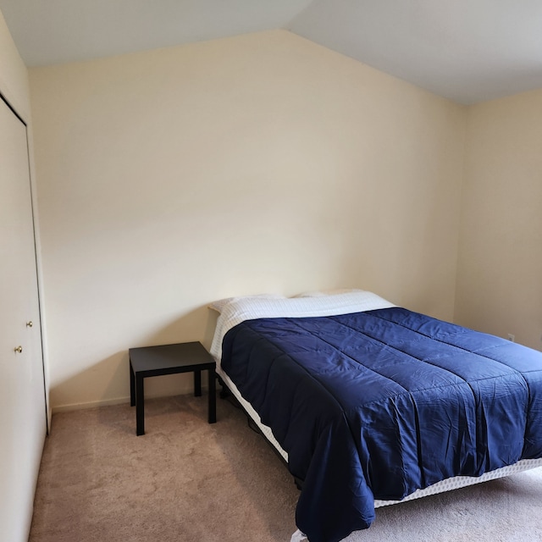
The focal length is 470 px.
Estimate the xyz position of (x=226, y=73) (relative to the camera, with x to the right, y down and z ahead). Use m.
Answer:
(-0.30, -1.35, 3.23)

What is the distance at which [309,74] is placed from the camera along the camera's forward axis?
3449mm

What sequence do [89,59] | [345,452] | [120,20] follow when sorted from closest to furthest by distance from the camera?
[345,452] < [120,20] < [89,59]

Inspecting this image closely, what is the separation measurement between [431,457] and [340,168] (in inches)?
91.8

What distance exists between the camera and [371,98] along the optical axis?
3.66m

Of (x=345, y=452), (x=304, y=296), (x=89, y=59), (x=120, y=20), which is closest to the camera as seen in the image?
(x=345, y=452)

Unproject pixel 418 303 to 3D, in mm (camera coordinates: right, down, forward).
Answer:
(1281, 283, 4090)

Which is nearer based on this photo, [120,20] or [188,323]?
[120,20]

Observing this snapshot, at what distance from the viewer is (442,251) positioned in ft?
13.4

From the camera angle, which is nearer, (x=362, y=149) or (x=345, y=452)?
(x=345, y=452)

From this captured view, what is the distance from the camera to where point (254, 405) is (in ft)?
8.08

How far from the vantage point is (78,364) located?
10.3 ft

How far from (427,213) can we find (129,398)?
2.77 metres

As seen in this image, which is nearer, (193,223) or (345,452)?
(345,452)

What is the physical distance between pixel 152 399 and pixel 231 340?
2.76 feet

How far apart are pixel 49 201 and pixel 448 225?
10.2 feet

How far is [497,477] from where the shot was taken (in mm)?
2160

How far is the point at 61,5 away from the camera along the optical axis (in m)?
2.02

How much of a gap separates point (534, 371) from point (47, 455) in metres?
2.53

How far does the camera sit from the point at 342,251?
12.3 ft

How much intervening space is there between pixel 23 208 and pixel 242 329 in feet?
4.49

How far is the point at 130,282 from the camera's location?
318cm

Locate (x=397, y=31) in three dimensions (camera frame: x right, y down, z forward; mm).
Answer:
(783, -1479, 2918)
